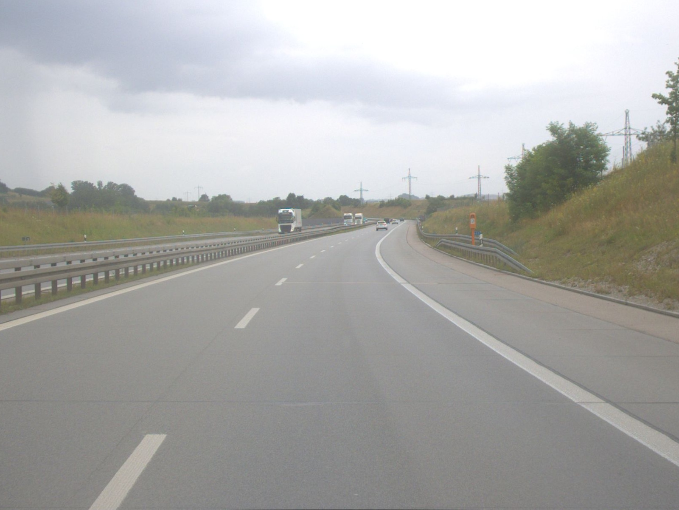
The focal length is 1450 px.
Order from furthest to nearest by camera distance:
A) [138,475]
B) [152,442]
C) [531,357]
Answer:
[531,357] > [152,442] > [138,475]

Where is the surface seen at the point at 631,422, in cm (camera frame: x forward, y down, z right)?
(1173, 134, 235)

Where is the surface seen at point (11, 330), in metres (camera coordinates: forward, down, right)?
(21.62, 1.11, -4.87)

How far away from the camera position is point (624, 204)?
61734 mm

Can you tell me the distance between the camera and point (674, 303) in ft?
93.2

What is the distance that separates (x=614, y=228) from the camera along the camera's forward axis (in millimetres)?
56633

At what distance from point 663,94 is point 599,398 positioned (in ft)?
173

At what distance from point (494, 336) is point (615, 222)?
121 feet

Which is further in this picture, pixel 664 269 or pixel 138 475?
pixel 664 269

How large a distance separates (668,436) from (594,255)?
3934cm

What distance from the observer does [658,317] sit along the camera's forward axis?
2555cm

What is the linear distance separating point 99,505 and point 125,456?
1.81 m

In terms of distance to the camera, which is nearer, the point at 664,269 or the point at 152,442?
the point at 152,442

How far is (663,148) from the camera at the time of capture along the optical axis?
79070 millimetres

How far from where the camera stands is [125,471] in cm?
911

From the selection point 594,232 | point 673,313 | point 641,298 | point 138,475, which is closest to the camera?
point 138,475

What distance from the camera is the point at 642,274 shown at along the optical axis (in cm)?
3684

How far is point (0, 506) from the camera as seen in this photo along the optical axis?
7961mm

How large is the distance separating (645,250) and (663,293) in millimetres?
11668

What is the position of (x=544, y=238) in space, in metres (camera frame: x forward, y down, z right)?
(73.87, -0.84, 10.42)

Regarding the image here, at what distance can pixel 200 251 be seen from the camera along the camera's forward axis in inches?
2380

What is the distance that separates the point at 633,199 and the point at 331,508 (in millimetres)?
54406
